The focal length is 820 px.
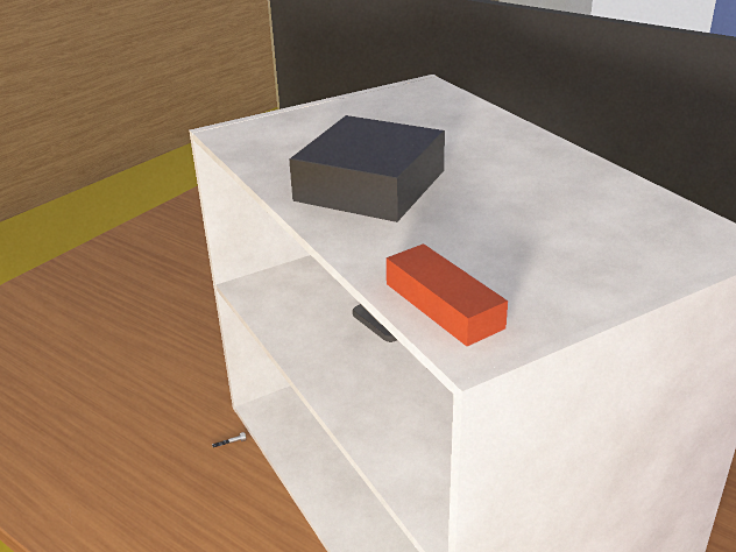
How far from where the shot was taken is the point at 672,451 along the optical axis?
0.69 meters

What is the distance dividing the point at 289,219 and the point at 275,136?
0.18 metres

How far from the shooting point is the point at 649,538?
752 millimetres

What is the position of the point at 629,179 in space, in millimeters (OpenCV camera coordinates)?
(241, -89, 754)

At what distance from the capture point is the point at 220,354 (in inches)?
47.23

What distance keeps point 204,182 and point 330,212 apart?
0.25 meters

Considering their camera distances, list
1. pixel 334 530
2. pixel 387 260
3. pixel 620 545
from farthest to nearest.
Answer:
pixel 334 530
pixel 620 545
pixel 387 260

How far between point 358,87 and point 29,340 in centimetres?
80.2

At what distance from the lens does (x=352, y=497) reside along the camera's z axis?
951 millimetres

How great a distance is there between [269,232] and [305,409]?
0.25m

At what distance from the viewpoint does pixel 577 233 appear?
67.5cm

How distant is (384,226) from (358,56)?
1.00 m

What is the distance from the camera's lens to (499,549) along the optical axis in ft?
2.05

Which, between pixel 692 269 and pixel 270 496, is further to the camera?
pixel 270 496

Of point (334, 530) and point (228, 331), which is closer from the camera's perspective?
point (334, 530)

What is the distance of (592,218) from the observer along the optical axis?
0.69 m

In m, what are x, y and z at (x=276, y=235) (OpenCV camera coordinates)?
(-0.111, -0.049, 0.996)

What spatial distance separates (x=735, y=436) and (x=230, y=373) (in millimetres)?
602

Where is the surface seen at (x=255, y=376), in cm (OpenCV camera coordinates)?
(-14.9, 13.3, 108.3)

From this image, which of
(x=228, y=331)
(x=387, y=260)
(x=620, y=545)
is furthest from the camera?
(x=228, y=331)

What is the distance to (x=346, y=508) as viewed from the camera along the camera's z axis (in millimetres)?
938

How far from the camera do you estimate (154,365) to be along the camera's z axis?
1184 mm
